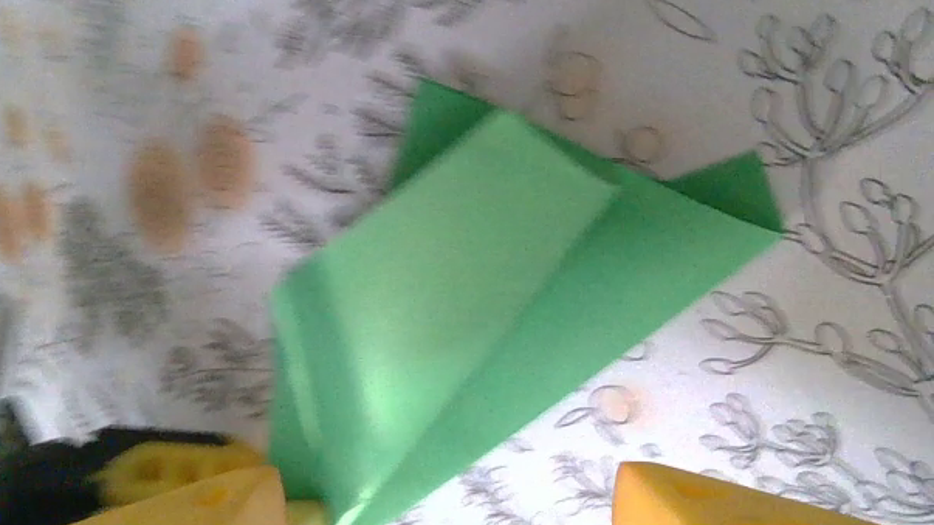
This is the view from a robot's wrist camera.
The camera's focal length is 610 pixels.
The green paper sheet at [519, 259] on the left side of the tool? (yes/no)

no

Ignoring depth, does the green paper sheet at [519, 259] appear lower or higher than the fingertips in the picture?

higher

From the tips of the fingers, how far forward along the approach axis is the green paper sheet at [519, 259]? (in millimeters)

53 millimeters

